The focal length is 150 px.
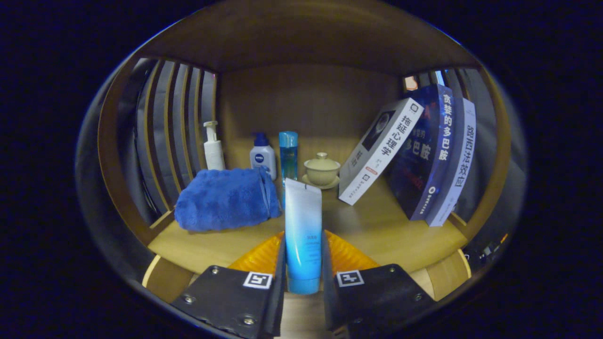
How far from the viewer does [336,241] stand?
117 millimetres

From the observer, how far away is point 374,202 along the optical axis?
11.54 inches

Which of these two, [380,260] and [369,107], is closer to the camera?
[380,260]

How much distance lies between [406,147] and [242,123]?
0.41 metres

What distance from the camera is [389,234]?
199mm

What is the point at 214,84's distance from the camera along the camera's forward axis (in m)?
0.29

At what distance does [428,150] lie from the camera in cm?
18.5

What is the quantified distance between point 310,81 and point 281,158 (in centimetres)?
25.2

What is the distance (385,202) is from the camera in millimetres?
289

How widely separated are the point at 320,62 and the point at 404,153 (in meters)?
0.34

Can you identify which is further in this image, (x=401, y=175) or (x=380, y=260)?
(x=401, y=175)

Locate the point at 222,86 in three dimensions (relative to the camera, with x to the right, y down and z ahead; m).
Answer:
(-0.238, -0.292, 0.323)

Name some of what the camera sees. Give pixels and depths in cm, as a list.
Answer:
- saucer (328, 186): 33.6 cm
- blue cap (260, 141): 34.4 cm
- blue-and-white squeeze tube (303, 226): 12.0 cm
- wooden countertop (376, 231): 21.0 cm
- tall blue bottle (287, 153): 32.6 cm
- white pump bottle (213, 148): 31.0 cm

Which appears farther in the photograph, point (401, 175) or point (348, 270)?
point (401, 175)

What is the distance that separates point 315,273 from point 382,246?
0.411ft

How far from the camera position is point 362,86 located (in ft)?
1.11

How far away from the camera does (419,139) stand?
8.35 inches

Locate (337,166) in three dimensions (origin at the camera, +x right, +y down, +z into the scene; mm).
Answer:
(70, -22, 329)
